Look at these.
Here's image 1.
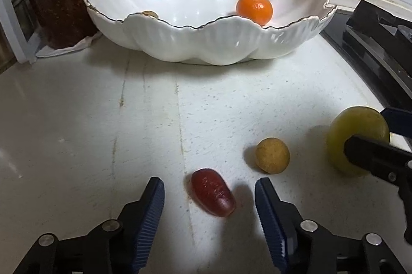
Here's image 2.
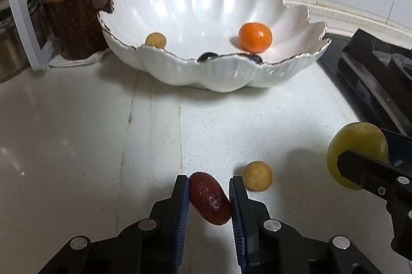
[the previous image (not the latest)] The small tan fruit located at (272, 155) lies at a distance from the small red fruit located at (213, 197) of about 4 centimetres.
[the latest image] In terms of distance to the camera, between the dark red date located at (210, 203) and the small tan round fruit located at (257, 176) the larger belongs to the small tan round fruit.
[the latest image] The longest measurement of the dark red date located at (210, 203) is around 3 centimetres.
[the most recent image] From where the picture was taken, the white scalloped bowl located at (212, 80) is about 19 centimetres away.
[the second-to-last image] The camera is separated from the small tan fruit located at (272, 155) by 13 centimetres.
